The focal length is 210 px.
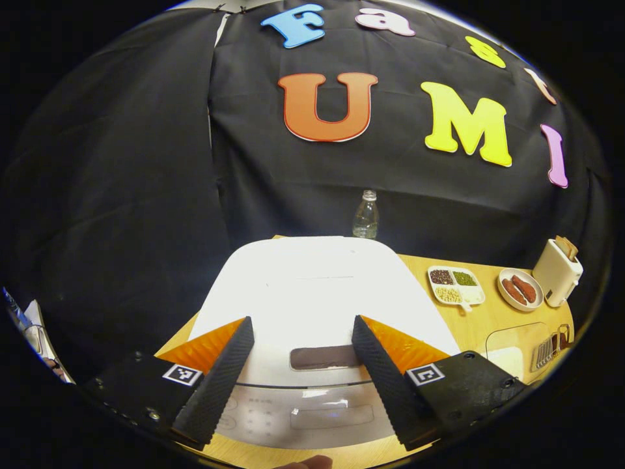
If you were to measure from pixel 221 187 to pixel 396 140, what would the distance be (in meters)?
0.596

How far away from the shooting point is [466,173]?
0.485m

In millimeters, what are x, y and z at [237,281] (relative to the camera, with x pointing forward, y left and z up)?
(227, 88, -62)

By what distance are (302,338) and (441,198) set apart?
60.2 cm

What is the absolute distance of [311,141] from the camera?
1.851 ft

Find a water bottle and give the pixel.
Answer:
(364,215)

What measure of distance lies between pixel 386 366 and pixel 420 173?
1.973 ft

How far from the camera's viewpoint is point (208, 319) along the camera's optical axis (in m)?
0.162

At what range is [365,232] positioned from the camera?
468mm

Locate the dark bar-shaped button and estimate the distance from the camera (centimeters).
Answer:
(325, 357), 13.8 centimeters

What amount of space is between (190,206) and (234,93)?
46.2 centimetres

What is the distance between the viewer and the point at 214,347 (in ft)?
0.319

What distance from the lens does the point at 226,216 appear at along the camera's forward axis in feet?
2.331

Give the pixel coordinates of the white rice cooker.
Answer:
[318,286]

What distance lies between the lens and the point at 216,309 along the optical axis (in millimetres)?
178

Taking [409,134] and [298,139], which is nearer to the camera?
[409,134]

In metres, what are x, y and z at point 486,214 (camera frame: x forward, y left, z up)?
(0.507, -0.578, 0.078)

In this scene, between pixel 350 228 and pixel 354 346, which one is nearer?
pixel 354 346

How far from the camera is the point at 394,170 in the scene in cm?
55.0

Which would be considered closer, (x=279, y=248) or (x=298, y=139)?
(x=279, y=248)
